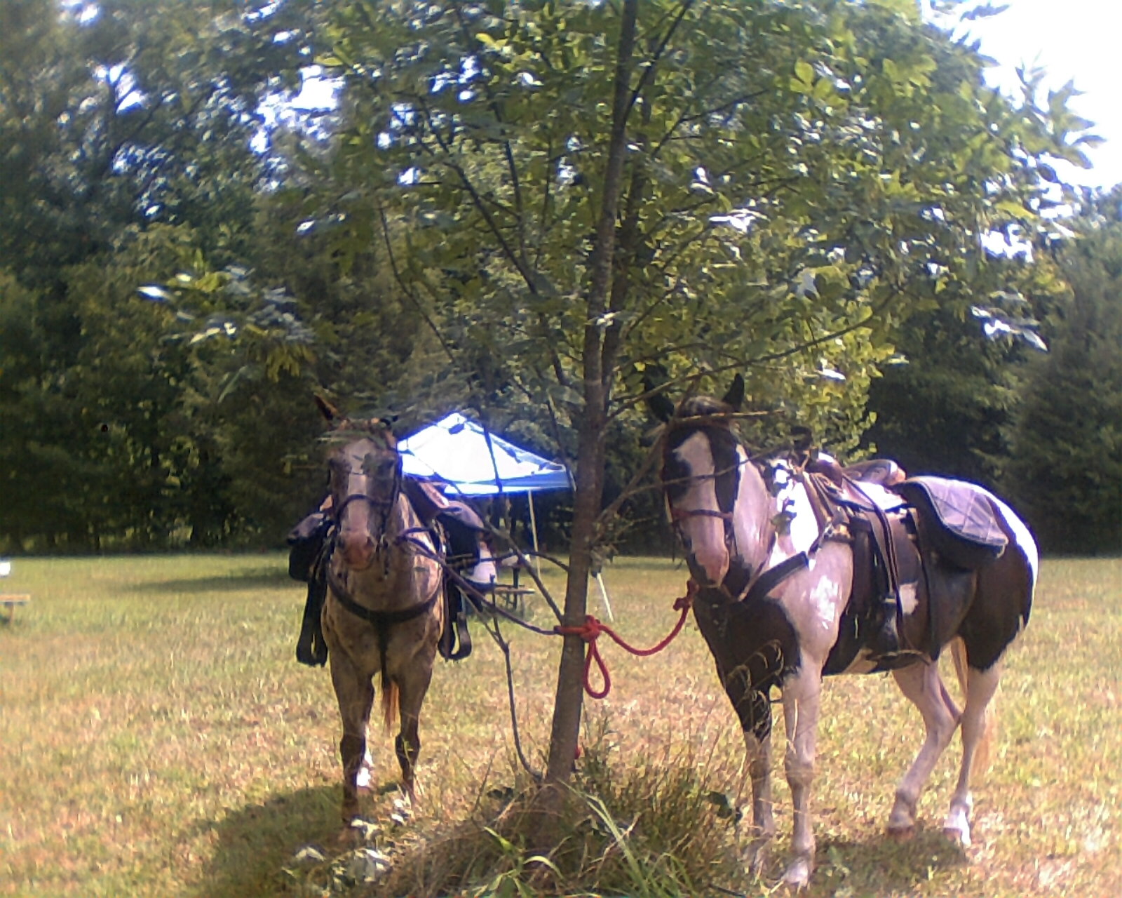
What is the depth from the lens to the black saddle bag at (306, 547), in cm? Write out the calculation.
Edge pixels: (318, 512), (291, 578)
Real span across the view ≈ 36.1 cm
Span in the image = √((318 - 291)² + (578 - 512)²) = 71 px
Focal length ≈ 1220 px
Distance = focal length × real span / span in the image = 1220 × 36.1 / 71 = 620.3 cm
